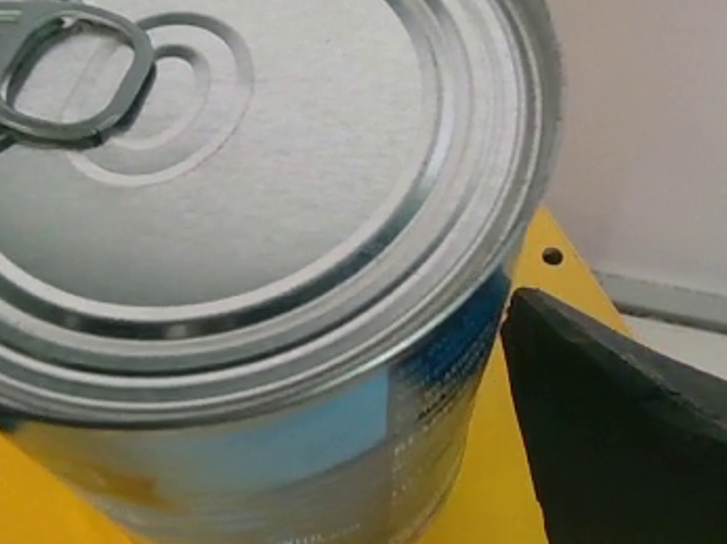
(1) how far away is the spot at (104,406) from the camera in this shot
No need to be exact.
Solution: about 7 centimeters
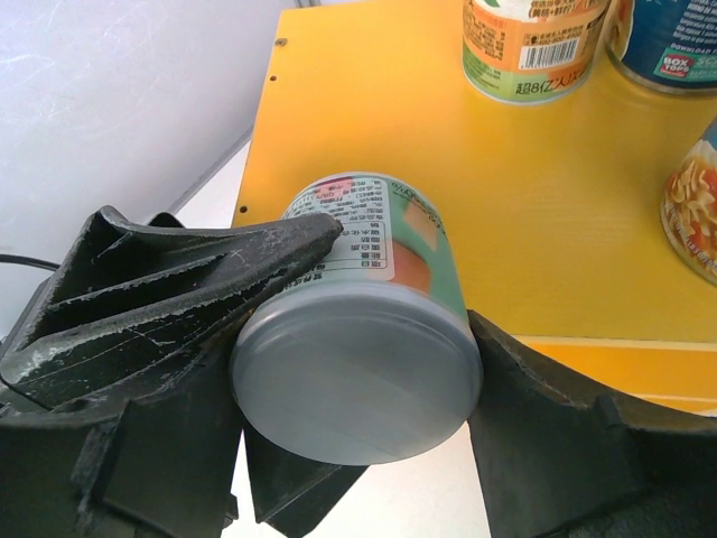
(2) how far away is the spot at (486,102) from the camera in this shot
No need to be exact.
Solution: about 26 centimeters
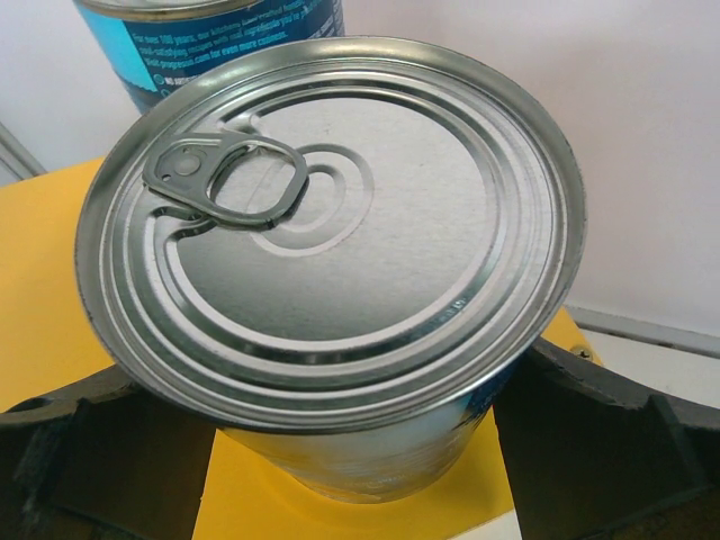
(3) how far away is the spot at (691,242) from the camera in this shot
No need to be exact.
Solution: about 43 centimeters
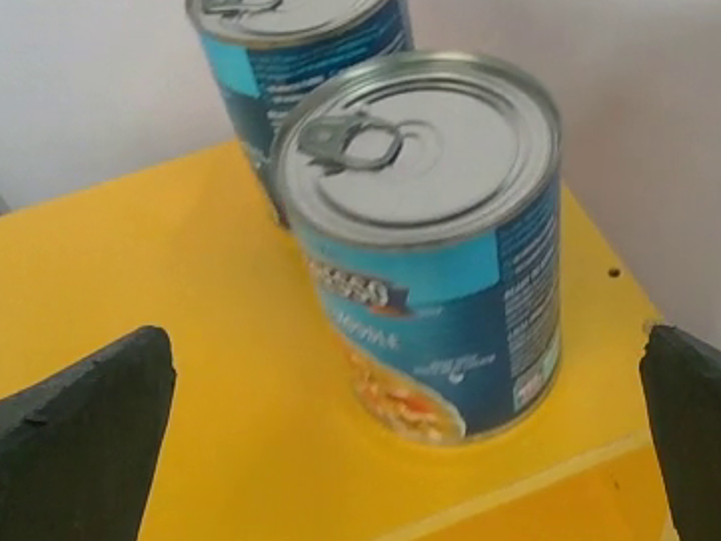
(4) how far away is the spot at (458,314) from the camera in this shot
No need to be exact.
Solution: about 22 centimeters
